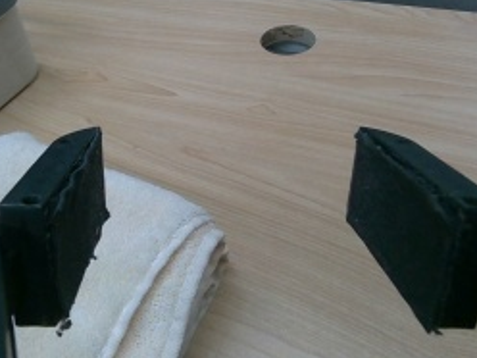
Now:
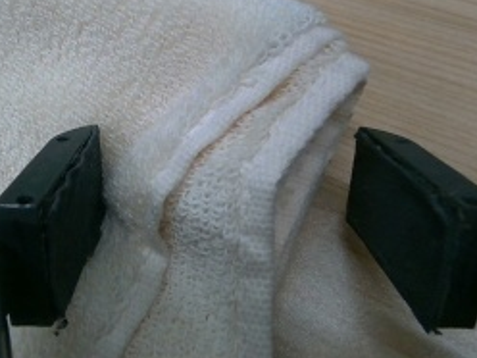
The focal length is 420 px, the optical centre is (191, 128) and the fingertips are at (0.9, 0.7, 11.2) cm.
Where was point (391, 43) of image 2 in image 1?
[254, 217]
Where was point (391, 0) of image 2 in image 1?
[255, 192]
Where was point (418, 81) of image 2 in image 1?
[265, 239]
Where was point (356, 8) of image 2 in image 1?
[237, 196]
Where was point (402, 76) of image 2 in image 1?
[257, 236]
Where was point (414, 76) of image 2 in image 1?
[263, 236]
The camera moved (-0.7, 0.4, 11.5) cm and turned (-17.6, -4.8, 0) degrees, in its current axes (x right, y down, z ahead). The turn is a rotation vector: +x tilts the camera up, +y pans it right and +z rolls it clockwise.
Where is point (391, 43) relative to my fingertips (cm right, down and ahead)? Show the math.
Match in image 1: (254, 217)
Lens distortion: small
With the camera's turn undone = (254, 217) rotated by (17.6, 4.8, 0) degrees = (289, 87)
Shift in x = 289 - 391 = -102 px
Pixels from centre = 289 - 191 = 98 px
Depth = (focal length * move right - pixels from centre * move ahead) / shift = (420 * (-0.7) - 98 * 11.5) / (-102) = (-294 - 1127) / (-102) = -1421 / (-102) = 13.9 cm
Right of the camera = (x - centre x) * depth / focal length = (391 - 191) * 13.9 / 420 = 6.6 cm
Down from the camera = (y - centre y) * depth / focal length = (43 - 128) * 13.9 / 420 = -2.8 cm
From the fingertips = (right, down, depth) - fingertips = (6.6, -2.8, 13.9) - (0.9, 0.7, 11.2) = (5.7, -3.5, 2.7) cm
If I closed now, would that point be between the fingertips? no
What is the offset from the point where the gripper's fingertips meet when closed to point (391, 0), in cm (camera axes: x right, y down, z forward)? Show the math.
Match in image 1: (255, 192)
Lens distortion: small
With the camera's turn undone = (255, 192) rotated by (17.6, 4.8, 0) degrees = (292, 62)
Shift in x = 292 - 391 = -99 px
Pixels from centre = 292 - 191 = 101 px
Depth = (focal length * move right - pixels from centre * move ahead) / shift = (420 * (-0.7) - 101 * 11.5) / (-99) = (-294 - 1161.5) / (-99) = -1455.5 / (-99) = 14.7 cm
Right of the camera = (x - centre x) * depth / focal length = (391 - 191) * 14.7 / 420 = 7.0 cm
Down from the camera = (y - centre y) * depth / focal length = (0 - 128) * 14.7 / 420 = -4.5 cm
From the fingertips = (right, down, depth) - fingertips = (7.0, -4.5, 14.7) - (0.9, 0.7, 11.2) = (6.1, -5.2, 3.5) cm
If I closed now, would that point be between the fingertips? no
